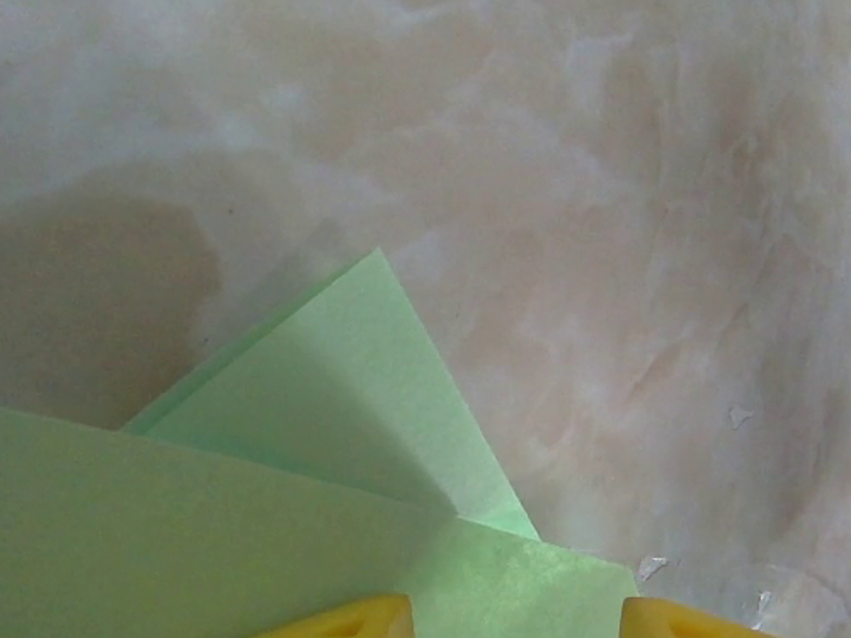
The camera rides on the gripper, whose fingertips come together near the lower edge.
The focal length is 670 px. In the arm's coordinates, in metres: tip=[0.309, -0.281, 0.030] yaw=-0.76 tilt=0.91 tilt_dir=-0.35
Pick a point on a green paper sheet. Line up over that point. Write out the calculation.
Green paper sheet: at (133, 553)
Where the gripper would land: (462, 606)
Gap right in the picture ~ -0.045 m
Gap up in the picture ~ 0.021 m
Picture right, in the arm's axes = (cos(yaw), sin(yaw)) = (cos(-0.76), sin(-0.76)) = (0.725, -0.689)
Picture up, in the arm's axes = (-sin(yaw), cos(yaw)) = (0.689, 0.725)
Move = gap right * picture right + gap up * picture up = -0.045 * (0.725, -0.689) + 0.021 * (0.689, 0.725) = (-0.018, 0.046) m
New position = tip + move = (0.309, -0.281) + (-0.018, 0.046) = (0.291, -0.235) m
Length of the move = sqrt((-0.018)**2 + 0.046**2) = 0.049 m
Already lined up (within 0.02 m)? 0.049 >= 0.02, so no
